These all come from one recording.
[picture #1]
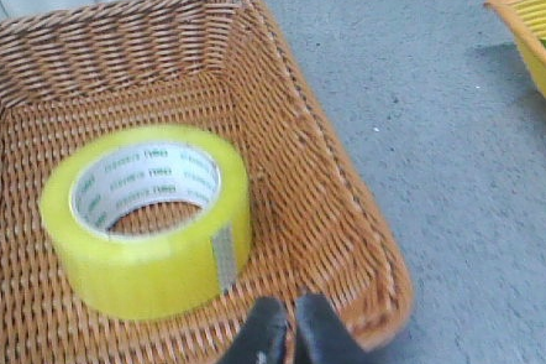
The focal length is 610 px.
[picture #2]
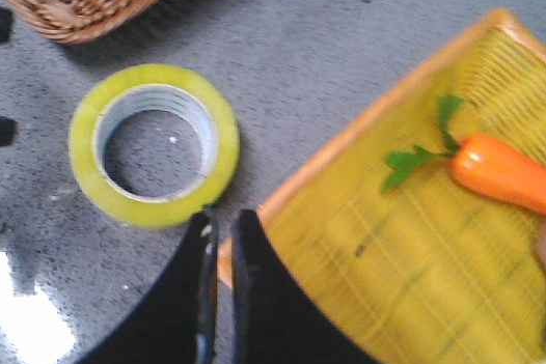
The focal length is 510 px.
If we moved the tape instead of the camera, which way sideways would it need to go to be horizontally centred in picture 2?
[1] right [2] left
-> 1
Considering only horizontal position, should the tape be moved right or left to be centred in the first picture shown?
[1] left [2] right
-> 2
